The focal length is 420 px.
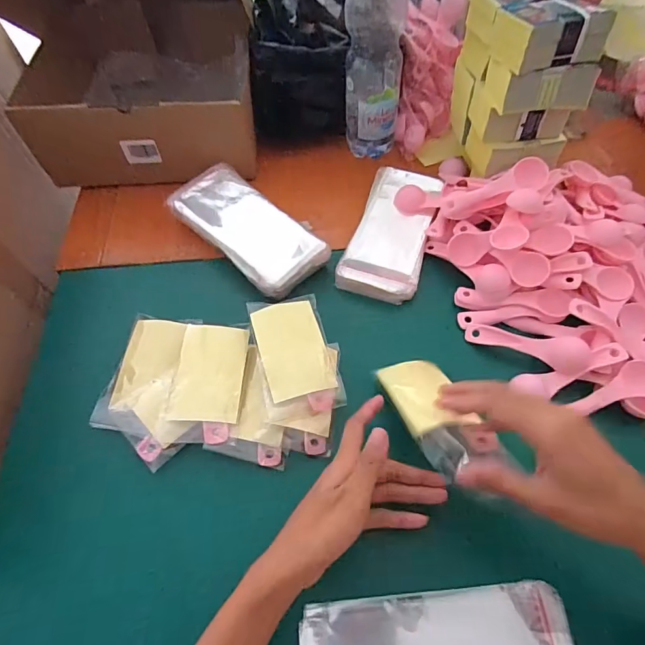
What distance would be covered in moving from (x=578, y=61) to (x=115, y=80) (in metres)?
0.62

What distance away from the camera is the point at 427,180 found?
0.52 m

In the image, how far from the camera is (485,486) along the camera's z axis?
0.851 ft

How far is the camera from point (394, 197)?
513 millimetres

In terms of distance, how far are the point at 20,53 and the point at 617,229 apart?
2.438 feet

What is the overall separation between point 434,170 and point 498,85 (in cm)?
13.6

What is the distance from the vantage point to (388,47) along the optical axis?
0.47 meters

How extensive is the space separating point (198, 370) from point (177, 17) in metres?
0.55

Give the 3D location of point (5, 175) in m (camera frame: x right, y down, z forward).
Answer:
(-0.351, -0.163, 0.490)

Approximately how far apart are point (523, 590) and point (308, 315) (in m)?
0.28

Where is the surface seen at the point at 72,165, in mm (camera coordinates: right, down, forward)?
(-300, -188, 526)

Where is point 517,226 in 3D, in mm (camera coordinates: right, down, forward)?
(196, -96, 414)

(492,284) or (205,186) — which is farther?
(205,186)

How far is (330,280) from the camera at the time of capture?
0.48m

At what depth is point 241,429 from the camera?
364 mm

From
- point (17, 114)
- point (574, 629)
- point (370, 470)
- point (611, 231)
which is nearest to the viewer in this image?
point (370, 470)

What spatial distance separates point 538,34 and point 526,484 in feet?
1.30

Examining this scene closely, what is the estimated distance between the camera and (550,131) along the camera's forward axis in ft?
1.55

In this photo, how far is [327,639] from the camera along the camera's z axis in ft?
0.95

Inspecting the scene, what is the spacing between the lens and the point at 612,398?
37.3 centimetres

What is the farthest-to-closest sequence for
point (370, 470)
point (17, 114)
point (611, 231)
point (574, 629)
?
point (17, 114)
point (611, 231)
point (574, 629)
point (370, 470)

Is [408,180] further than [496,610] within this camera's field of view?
Yes
